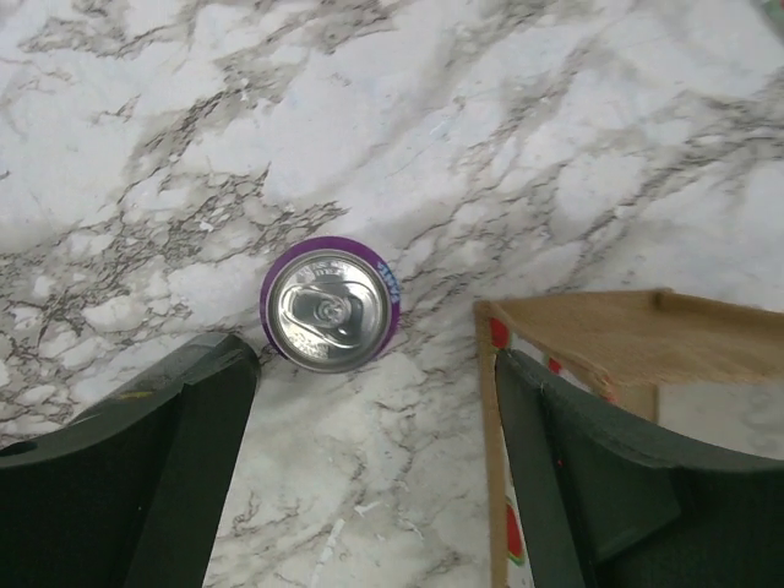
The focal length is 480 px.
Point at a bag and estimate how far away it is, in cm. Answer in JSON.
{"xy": [621, 346], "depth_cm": 22.3}
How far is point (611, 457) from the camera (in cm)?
7.2
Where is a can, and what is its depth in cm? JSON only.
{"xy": [331, 293], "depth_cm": 20.9}
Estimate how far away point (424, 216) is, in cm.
32.2
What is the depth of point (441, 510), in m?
0.35
